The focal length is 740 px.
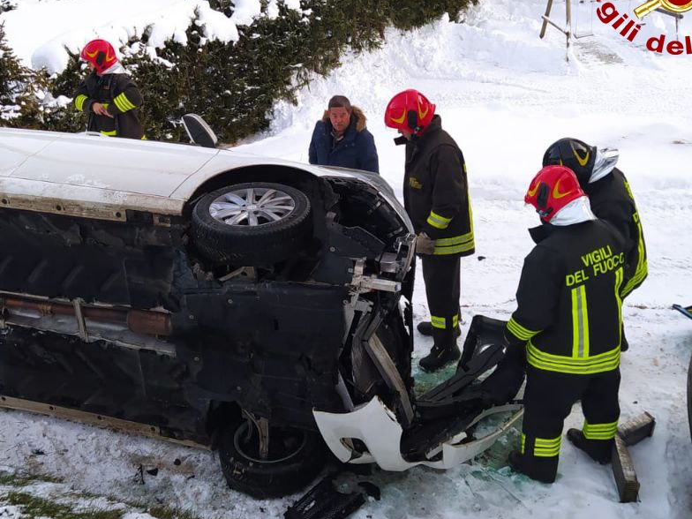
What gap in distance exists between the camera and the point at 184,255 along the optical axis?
3667mm

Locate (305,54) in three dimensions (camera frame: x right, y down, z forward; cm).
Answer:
(-60, -307, 1086)

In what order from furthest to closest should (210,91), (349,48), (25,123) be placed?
(349,48) → (210,91) → (25,123)

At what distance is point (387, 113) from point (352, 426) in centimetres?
225

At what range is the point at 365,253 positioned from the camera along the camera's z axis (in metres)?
3.92

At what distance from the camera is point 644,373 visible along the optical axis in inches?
199

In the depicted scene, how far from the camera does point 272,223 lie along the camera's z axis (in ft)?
11.2

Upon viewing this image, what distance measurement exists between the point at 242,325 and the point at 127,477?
123 cm

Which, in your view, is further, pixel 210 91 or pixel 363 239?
pixel 210 91

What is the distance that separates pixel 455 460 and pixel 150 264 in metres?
1.87

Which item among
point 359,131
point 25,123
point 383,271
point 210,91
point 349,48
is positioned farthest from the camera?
point 349,48

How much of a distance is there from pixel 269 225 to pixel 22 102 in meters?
5.92

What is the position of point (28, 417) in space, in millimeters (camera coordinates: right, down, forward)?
(-1951, 969, 4431)

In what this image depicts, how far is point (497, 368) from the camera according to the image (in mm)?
4061

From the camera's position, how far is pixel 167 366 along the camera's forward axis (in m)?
3.96

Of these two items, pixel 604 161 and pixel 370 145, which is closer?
pixel 604 161

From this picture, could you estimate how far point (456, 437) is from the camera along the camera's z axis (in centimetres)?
401

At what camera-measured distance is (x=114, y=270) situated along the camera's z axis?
12.5ft

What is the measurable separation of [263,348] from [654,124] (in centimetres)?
747

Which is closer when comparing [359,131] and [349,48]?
[359,131]

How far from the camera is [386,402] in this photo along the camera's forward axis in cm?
401

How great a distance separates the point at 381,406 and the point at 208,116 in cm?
695

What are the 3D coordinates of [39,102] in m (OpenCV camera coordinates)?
(-3.48, -1.78, 8.03)
